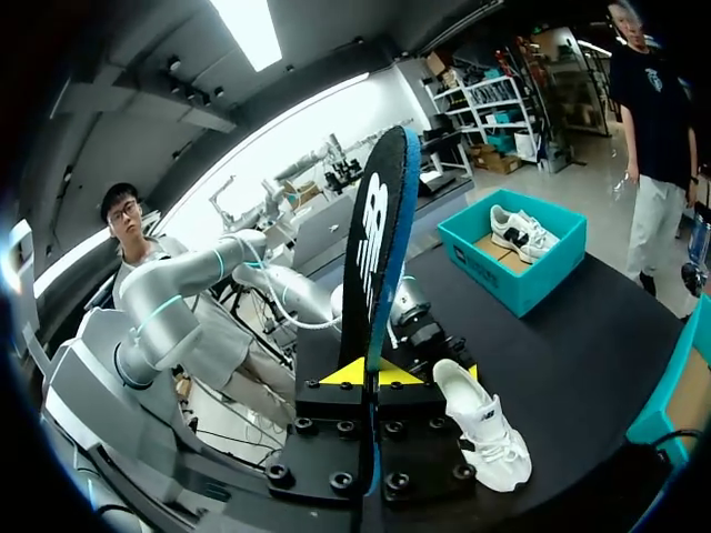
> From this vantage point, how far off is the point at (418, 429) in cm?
6.6cm
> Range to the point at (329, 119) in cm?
378.0cm
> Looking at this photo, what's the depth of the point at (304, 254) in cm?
162.7cm
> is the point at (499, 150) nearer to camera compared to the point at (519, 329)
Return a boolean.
false
